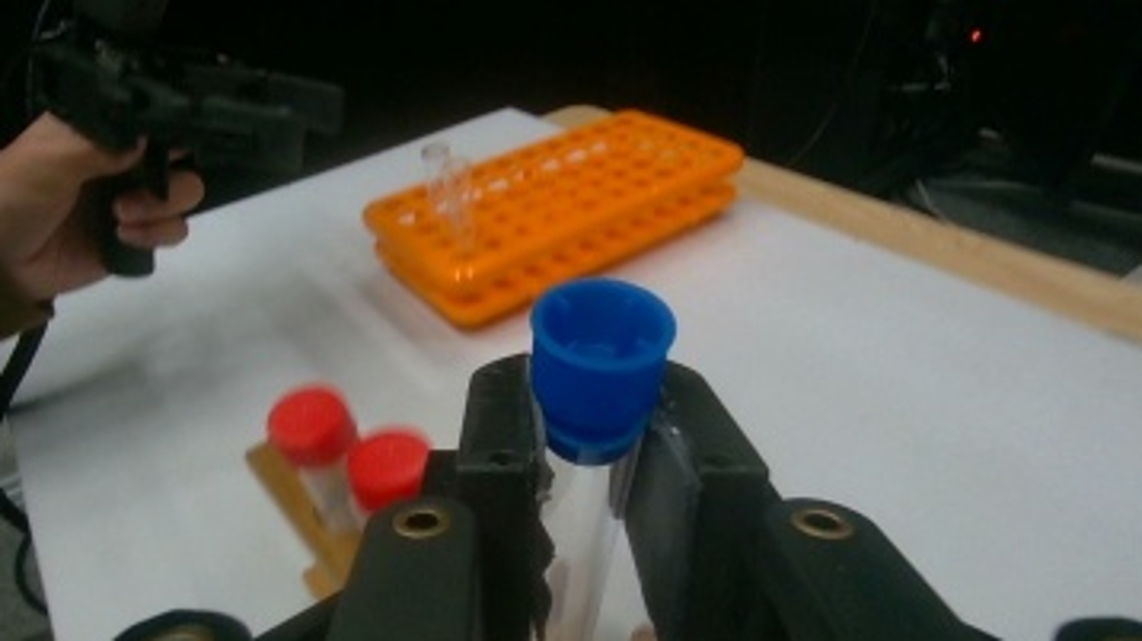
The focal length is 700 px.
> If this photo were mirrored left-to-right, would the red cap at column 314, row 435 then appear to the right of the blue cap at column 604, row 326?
yes
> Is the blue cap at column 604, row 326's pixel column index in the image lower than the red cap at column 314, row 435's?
no
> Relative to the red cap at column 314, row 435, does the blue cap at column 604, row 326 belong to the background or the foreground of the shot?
the foreground
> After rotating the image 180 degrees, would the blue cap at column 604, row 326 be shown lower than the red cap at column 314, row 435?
yes
